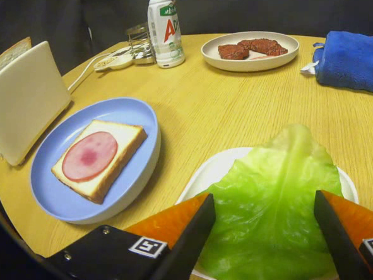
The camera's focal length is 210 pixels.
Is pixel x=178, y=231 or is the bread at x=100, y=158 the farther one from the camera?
the bread at x=100, y=158
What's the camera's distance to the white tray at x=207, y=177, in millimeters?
190 millimeters
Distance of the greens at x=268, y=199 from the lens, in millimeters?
140 millimeters
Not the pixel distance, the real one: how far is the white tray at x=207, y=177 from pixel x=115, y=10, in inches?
38.5 inches
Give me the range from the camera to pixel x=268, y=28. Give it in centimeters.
54.8 centimeters
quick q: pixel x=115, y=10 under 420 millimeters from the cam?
no
